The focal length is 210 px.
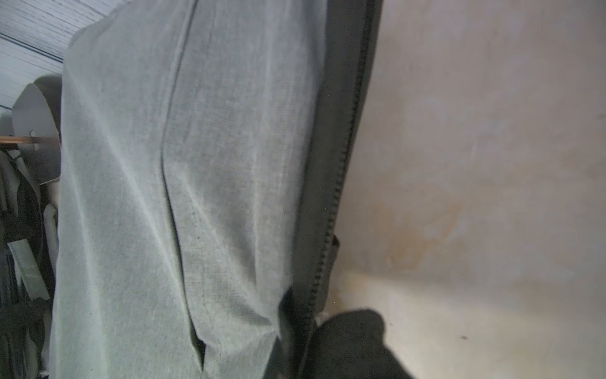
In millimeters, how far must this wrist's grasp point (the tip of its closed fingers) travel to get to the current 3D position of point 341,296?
34

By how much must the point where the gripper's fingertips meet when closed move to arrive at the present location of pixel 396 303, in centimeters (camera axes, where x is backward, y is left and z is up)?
(-1.0, -4.7, 0.2)

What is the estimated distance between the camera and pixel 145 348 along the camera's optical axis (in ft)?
0.455

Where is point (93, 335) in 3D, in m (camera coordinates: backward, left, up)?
(-0.177, 0.172, -0.108)

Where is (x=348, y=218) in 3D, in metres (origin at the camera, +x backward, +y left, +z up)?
(-0.114, -0.026, -0.011)

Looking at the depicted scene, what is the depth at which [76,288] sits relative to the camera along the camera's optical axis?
0.609 feet

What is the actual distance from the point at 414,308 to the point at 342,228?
0.048 meters

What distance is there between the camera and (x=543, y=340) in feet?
0.262

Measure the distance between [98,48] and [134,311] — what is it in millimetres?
161

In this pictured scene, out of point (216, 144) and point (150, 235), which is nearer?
point (216, 144)

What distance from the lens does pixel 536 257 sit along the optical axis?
79mm

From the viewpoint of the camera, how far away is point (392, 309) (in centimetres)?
10.6

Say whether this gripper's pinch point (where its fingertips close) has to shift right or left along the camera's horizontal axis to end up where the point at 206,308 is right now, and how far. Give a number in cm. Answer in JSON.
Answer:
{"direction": "left", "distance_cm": 5.0}

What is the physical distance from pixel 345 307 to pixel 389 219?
5.3cm

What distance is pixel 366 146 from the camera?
0.105 metres

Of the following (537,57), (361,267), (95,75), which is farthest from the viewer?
(95,75)

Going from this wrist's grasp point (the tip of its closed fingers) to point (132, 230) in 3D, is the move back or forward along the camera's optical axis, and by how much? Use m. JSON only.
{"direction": "forward", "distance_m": 0.038}

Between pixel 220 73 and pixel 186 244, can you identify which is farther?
pixel 186 244

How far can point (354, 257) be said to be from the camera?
0.375 ft

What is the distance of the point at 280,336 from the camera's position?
7.9 cm

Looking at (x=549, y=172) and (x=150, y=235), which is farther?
(x=150, y=235)

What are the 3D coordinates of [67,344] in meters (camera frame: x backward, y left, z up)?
(-0.197, 0.217, -0.128)

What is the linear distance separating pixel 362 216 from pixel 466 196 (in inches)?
1.74

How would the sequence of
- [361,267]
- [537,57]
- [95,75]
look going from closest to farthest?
[537,57] → [361,267] → [95,75]

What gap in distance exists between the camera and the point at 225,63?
81 mm

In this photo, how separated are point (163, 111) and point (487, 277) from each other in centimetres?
15.2

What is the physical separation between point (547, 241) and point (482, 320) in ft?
0.124
